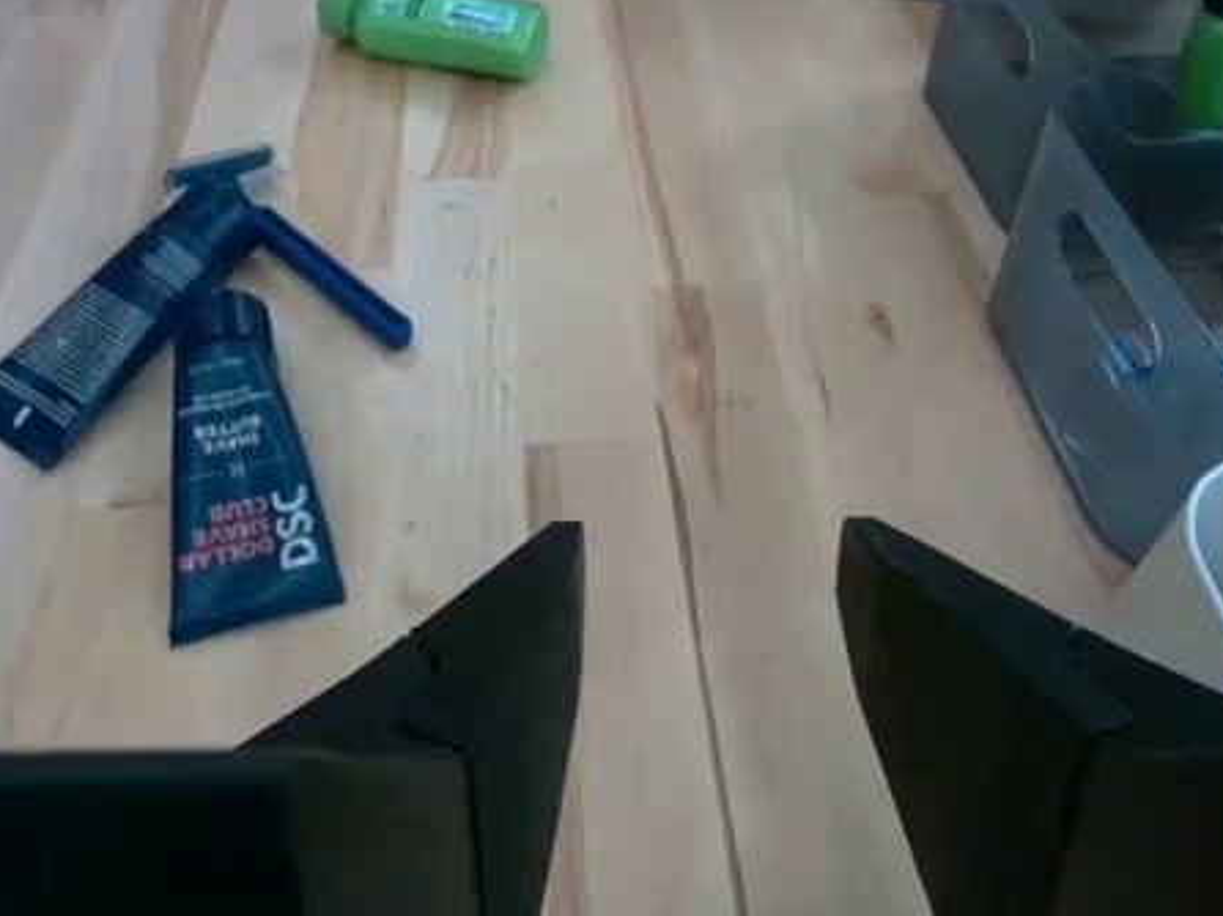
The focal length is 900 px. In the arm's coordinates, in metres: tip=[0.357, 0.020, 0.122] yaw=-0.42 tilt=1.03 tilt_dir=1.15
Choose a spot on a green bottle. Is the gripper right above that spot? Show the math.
Green bottle: at (415, 23)
Spot straight below the gripper: (691, 841)
Offset right in the picture: about -0.109 m
Offset up in the picture: about 0.311 m
Picture right, in the arm's axes = (cos(yaw), sin(yaw)) = (cos(-0.42), sin(-0.42)) = (0.913, -0.408)
Picture up, in the arm's axes = (-sin(yaw), cos(yaw)) = (0.408, 0.913)
Move = offset right * picture right + offset up * picture up = -0.109 * (0.913, -0.408) + 0.311 * (0.408, 0.913) = (0.027, 0.328) m
Goal = tip + move = (0.357, 0.020) + (0.027, 0.328) = (0.384, 0.348) m
Distance to move = sqrt(0.027^2 + 0.328^2) = 0.329 m
Lined up (within 0.02 m)? 0.329 >= 0.02, so no
